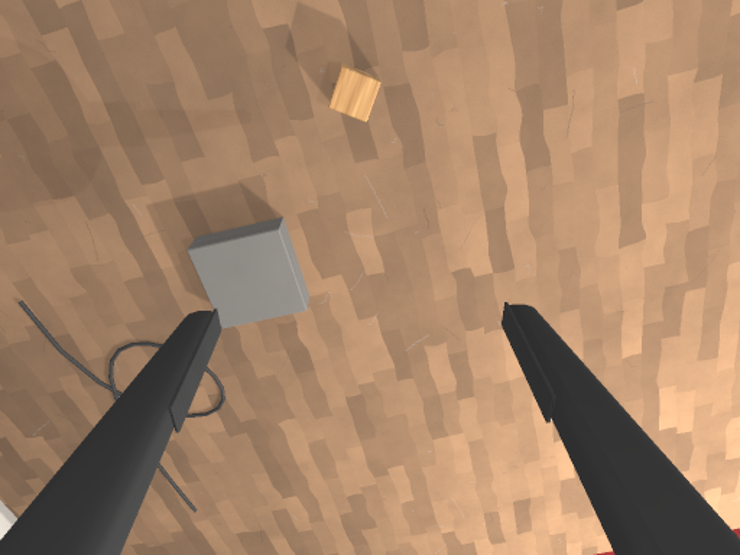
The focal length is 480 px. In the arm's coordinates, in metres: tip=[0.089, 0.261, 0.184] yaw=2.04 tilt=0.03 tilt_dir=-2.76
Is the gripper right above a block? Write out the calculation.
Block: pixel (354, 93)
Where the gripper would land: (356, 119)
Gap right in the picture: about -0.001 m
Gap up in the picture: about 0.020 m
Picture right, in the arm's axes = (cos(yaw), sin(yaw)) = (cos(2.04), sin(2.04)) = (-0.452, 0.892)
Picture up, in the arm's axes = (-sin(yaw), cos(yaw)) = (-0.892, -0.452)
Move = gap right * picture right + gap up * picture up = -0.001 * (-0.452, 0.892) + 0.020 * (-0.892, -0.452) = (-0.017, -0.010) m
Target = tip + move = (0.089, 0.261) + (-0.017, -0.010) = (0.072, 0.251) m
Length of the move = sqrt((-0.017)^2 + (-0.010)^2) = 0.01972 m
Lined up (within 0.02 m)? 0.01972 < 0.02, so yes
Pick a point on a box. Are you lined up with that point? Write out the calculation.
Box: pixel (250, 272)
Where the gripper would land: (356, 119)
Gap right in the picture: about -0.081 m
Gap up in the picture: about -0.105 m
Picture right, in the arm's axes = (cos(yaw), sin(yaw)) = (cos(2.04), sin(2.04)) = (-0.452, 0.892)
Picture up, in the arm's axes = (-sin(yaw), cos(yaw)) = (-0.892, -0.452)
Move = gap right * picture right + gap up * picture up = -0.081 * (-0.452, 0.892) + (-0.105) * (-0.892, -0.452) = (0.130, -0.025) m
Target = tip + move = (0.089, 0.261) + (0.130, -0.025) = (0.219, 0.236) m
Length of the move = sqrt(0.130^2 + (-0.025)^2) = 0.132 m
Lined up (within 0.02 m)? 0.132 >= 0.02, so no
